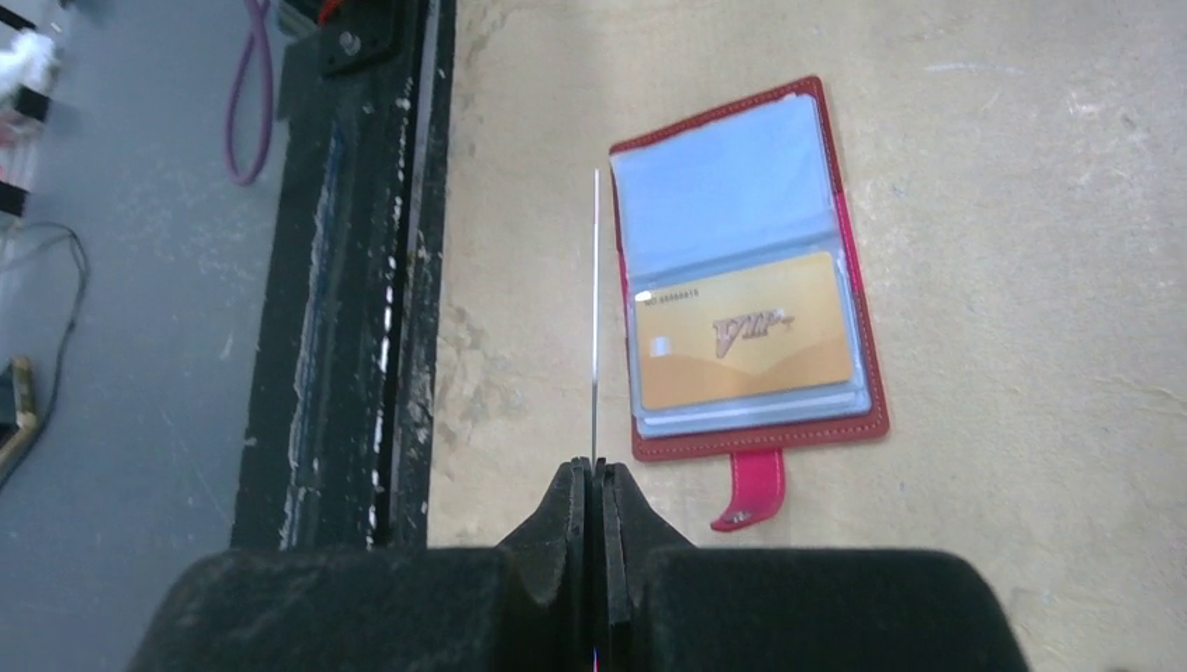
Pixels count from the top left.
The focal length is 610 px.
Query: In a coordinate system for this image where y increases upward, would the yellow card at pixel (x=739, y=335) get a lower y value than the pink strap at pixel (x=756, y=468)?
Result: no
Query: If you index the photo as a matrix with rows counted from the top, does the yellow card at pixel (x=739, y=335) sit in an earlier row than the pink strap at pixel (x=756, y=468)?
Result: yes
